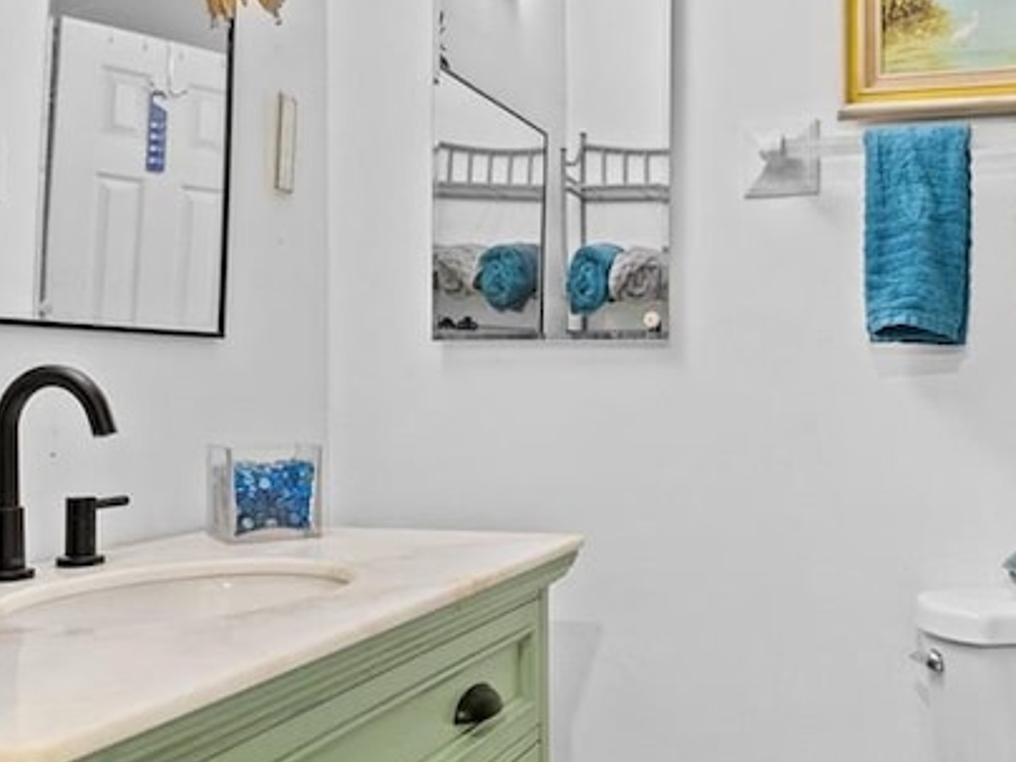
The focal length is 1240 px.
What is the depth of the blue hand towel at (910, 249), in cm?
174.8
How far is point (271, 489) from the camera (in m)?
1.693
